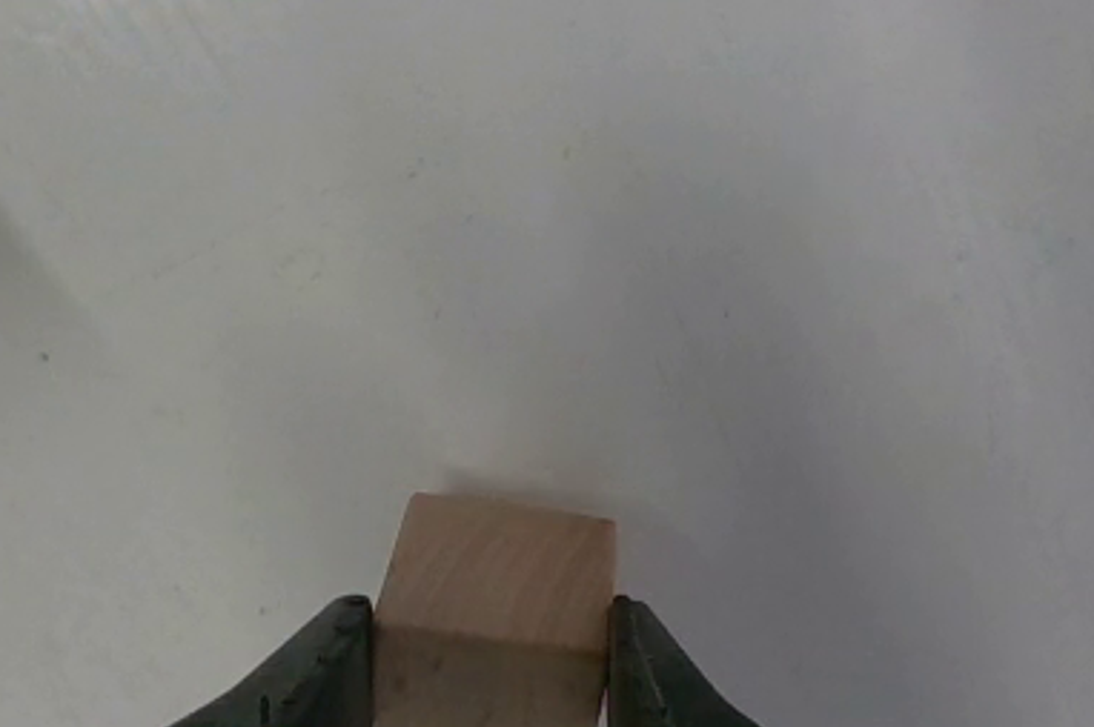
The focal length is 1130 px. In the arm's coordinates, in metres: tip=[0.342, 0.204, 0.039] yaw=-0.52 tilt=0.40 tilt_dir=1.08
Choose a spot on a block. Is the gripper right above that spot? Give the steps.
Block: pixel (491, 662)
Where the gripper would land: (490, 623)
Offset right in the picture: about 0.001 m
Offset up in the picture: about -0.003 m
Picture right, in the arm's axes = (cos(yaw), sin(yaw)) = (cos(-0.52), sin(-0.52)) = (0.868, -0.497)
Picture up, in the arm's axes = (-sin(yaw), cos(yaw)) = (0.497, 0.868)
Move = offset right * picture right + offset up * picture up = 0.001 * (0.868, -0.497) + (-0.003) * (0.497, 0.868) = (-0.001, -0.003) m
Target = tip + move = (0.342, 0.204) + (-0.001, -0.003) = (0.341, 0.201) m
Distance to move = sqrt((-0.001)^2 + (-0.003)^2) = 0.003 m
Lined up (within 0.02 m)? 0.003 < 0.02, so yes
